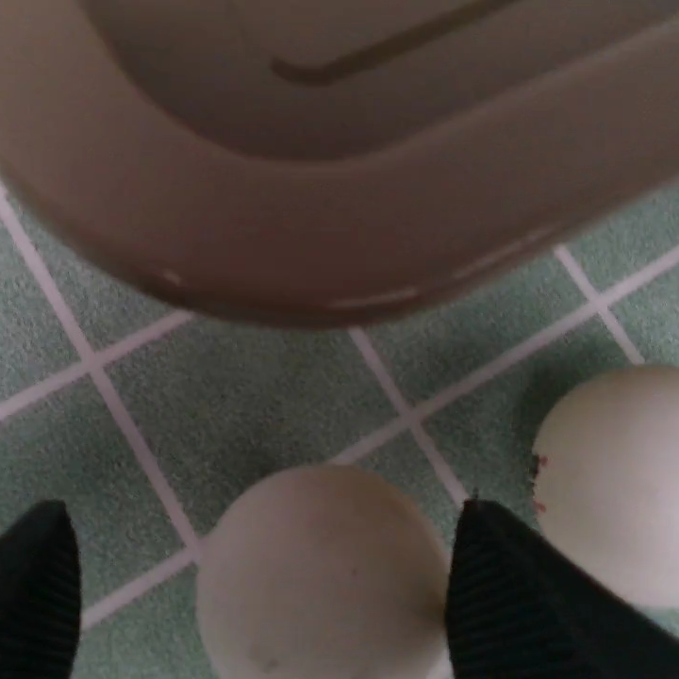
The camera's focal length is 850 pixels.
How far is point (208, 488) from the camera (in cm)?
15.5
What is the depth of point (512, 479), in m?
0.162
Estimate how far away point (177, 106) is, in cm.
17.6
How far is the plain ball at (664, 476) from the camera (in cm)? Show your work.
Physical size ≈ 3.8 cm
Edge pixels: (662, 367), (667, 607)
Size in pixels = √((667 - 662)² + (607 - 367)²) = 240 px
Depth = focal length × physical size / size in pixels = 850 × 3.8 / 240 = 13.5 cm
